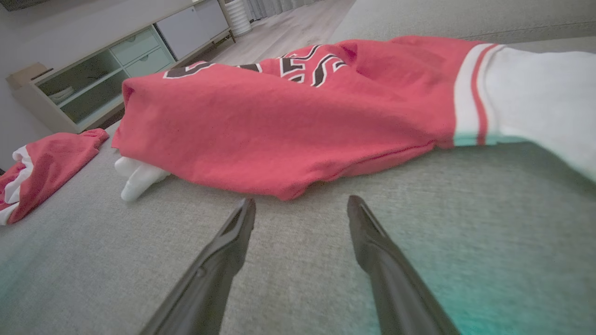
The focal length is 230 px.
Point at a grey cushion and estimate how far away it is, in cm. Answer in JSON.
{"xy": [497, 21], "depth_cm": 31.7}
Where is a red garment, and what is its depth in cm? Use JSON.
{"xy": [338, 110], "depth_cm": 12.5}
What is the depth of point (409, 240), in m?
0.098
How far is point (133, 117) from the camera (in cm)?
17.6
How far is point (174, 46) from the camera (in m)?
1.976
